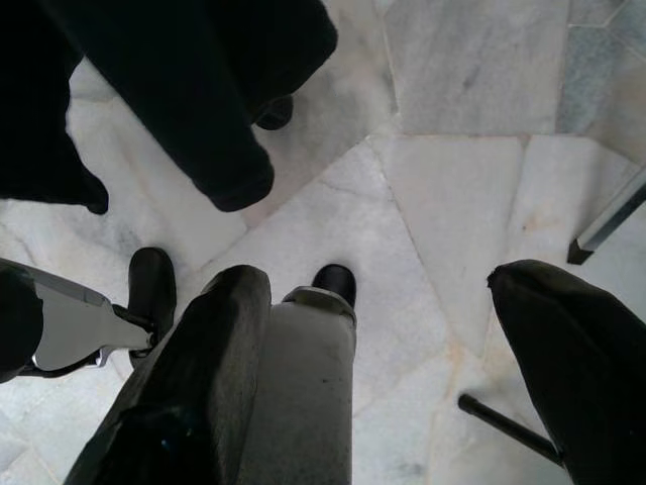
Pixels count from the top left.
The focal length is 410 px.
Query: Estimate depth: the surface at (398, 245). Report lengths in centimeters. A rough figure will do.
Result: 62
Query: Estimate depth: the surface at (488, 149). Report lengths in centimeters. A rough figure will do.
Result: 61
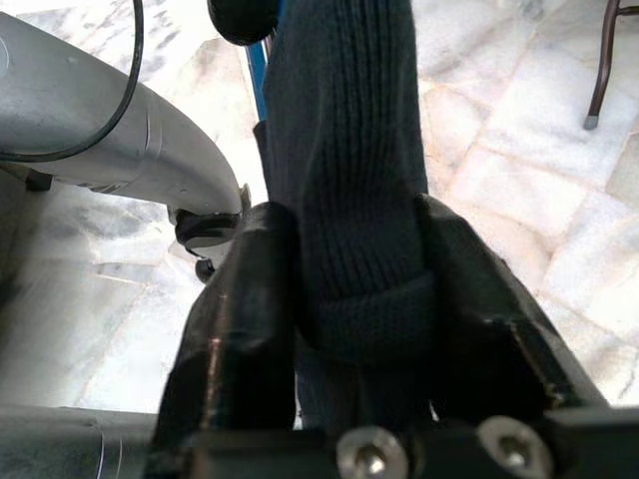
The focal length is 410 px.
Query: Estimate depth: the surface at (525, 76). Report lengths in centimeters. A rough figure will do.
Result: 98
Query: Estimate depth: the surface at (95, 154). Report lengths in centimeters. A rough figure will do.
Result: 28
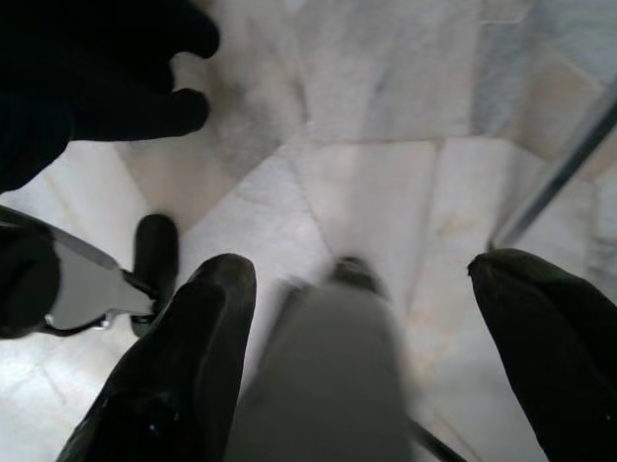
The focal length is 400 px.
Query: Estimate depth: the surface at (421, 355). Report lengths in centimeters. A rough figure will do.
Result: 62
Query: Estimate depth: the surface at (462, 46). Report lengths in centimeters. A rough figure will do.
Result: 57
